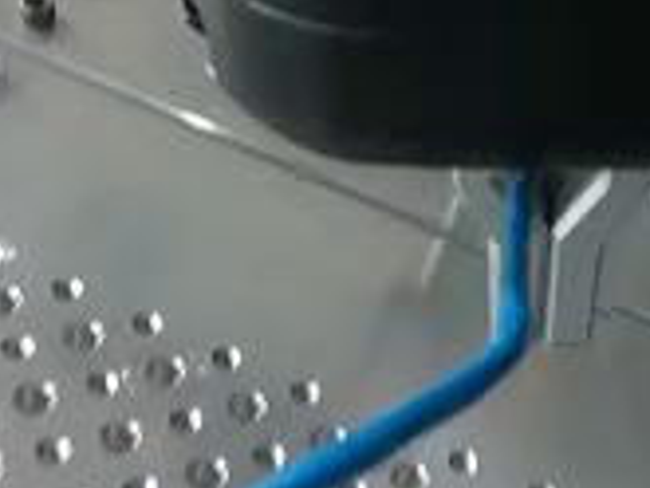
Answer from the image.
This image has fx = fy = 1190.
Let me know whether the point at (195, 462) is farther from the camera than 5 in.

Yes

I want the one farther from the camera, the point at (604, 466) or the point at (399, 198). Tell me briefly.

The more distant is the point at (399, 198).

Answer this for the image: the point at (313, 446) closer to the camera than the point at (427, 257)?

Yes

Along the viewing direction, how far away is the point at (124, 112)? Tell me briefly.

Looks like 13.2 in.

Tell me how far it is between the point at (313, 446) and the point at (234, 194). Tell me briefly.

The distance is about 3.2 in.

